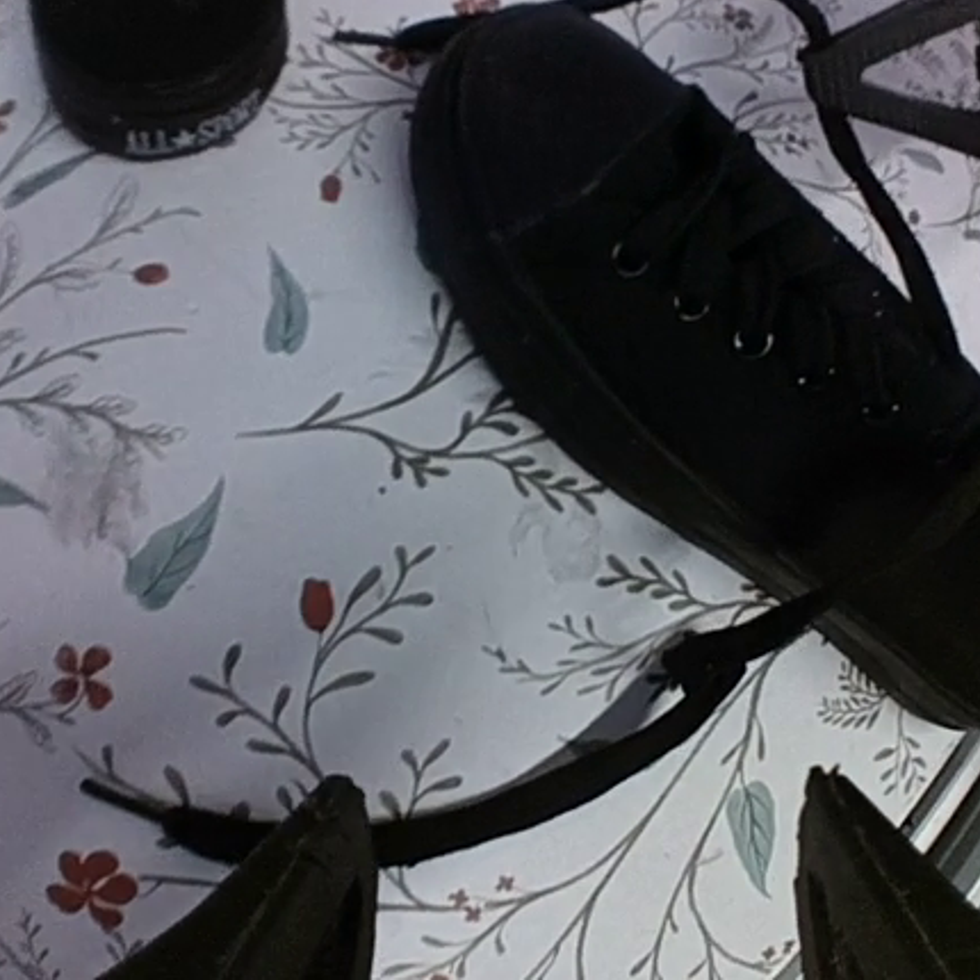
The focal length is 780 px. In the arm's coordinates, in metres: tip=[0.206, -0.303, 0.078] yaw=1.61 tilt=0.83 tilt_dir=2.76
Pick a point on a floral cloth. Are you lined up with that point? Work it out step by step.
Floral cloth: pixel (217, 534)
Going straight down, the gripper lands at: (450, 750)
Error right in the image: about -0.052 m
Error up in the image: about 0.044 m
Image right, in the arm's axes = (cos(yaw), sin(yaw)) = (cos(1.61), sin(1.61)) = (-0.039, 0.999)
Image up, in the arm's axes = (-sin(yaw), cos(yaw)) = (-0.999, -0.039)
Move = error right * image right + error up * image up = -0.052 * (-0.039, 0.999) + 0.044 * (-0.999, -0.039) = (-0.042, -0.054) m
Target = tip + move = (0.206, -0.303) + (-0.042, -0.054) = (0.164, -0.357) m
Distance to move = sqrt((-0.042)^2 + (-0.054)^2) = 0.068 m
Lined up (within 0.02 m)? 0.068 >= 0.02, so no
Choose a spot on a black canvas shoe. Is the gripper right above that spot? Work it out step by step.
Black canvas shoe: pixel (659, 297)
Going straight down, the gripper lands at: (450, 750)
Error right in the image: about 0.033 m
Error up in the image: about 0.096 m
Image right, in the arm's axes = (cos(yaw), sin(yaw)) = (cos(1.61), sin(1.61)) = (-0.039, 0.999)
Image up, in the arm's axes = (-sin(yaw), cos(yaw)) = (-0.999, -0.039)
Move = error right * image right + error up * image up = 0.033 * (-0.039, 0.999) + 0.096 * (-0.999, -0.039) = (-0.097, 0.029) m
Target = tip + move = (0.206, -0.303) + (-0.097, 0.029) = (0.109, -0.274) m
Distance to move = sqrt((-0.097)^2 + 0.029^2) = 0.101 m
Lined up (within 0.02 m)? 0.101 >= 0.02, so no
